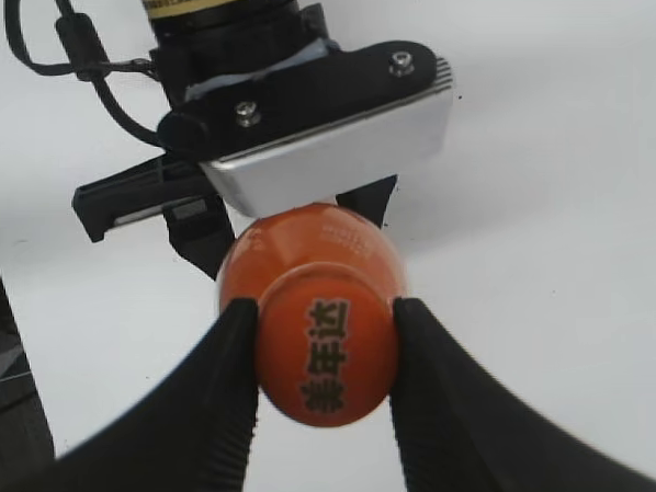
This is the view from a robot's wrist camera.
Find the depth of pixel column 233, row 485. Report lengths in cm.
9.1 centimeters.
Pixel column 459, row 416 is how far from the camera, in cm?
7.5 centimeters.
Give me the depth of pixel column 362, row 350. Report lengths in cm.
11.5 centimeters.
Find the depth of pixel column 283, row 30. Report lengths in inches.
8.6 inches.
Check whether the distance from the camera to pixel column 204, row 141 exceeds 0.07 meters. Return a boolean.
True
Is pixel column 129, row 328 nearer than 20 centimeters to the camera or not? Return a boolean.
False
